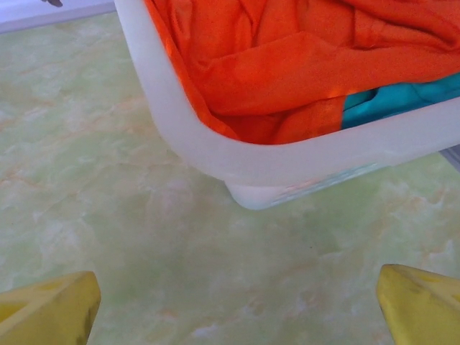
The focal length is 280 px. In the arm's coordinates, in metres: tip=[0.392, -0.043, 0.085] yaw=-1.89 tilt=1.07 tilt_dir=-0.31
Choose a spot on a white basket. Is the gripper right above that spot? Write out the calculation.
White basket: pixel (237, 162)
Going straight down, the gripper lands at: (239, 319)
Offset right in the picture ≈ 0.001 m
Offset up in the picture ≈ 0.026 m
Picture right, in the arm's axes = (cos(yaw), sin(yaw)) = (cos(-1.89), sin(-1.89)) = (-0.314, -0.949)
Picture up, in the arm's axes = (-sin(yaw), cos(yaw)) = (0.949, -0.314)
Move = offset right * picture right + offset up * picture up = 0.001 * (-0.314, -0.949) + 0.026 * (0.949, -0.314) = (0.024, -0.009) m
Goal = tip + move = (0.392, -0.043) + (0.024, -0.009) = (0.416, -0.052) m
Distance to move = sqrt(0.024^2 + (-0.009)^2) = 0.026 m
Lined up (within 0.02 m)? 0.026 >= 0.02, so no
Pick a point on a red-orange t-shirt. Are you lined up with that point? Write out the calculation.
Red-orange t-shirt: pixel (287, 65)
Going straight down, the gripper lands at: (239, 319)
Offset right in the picture ≈ 0.033 m
Offset up in the picture ≈ 0.126 m
Picture right, in the arm's axes = (cos(yaw), sin(yaw)) = (cos(-1.89), sin(-1.89)) = (-0.314, -0.949)
Picture up, in the arm's axes = (-sin(yaw), cos(yaw)) = (0.949, -0.314)
Move = offset right * picture right + offset up * picture up = 0.033 * (-0.314, -0.949) + 0.126 * (0.949, -0.314) = (0.109, -0.071) m
Goal = tip + move = (0.392, -0.043) + (0.109, -0.071) = (0.501, -0.114) m
Distance to move = sqrt(0.109^2 + (-0.071)^2) = 0.130 m
Lined up (within 0.02 m)? 0.130 >= 0.02, so no
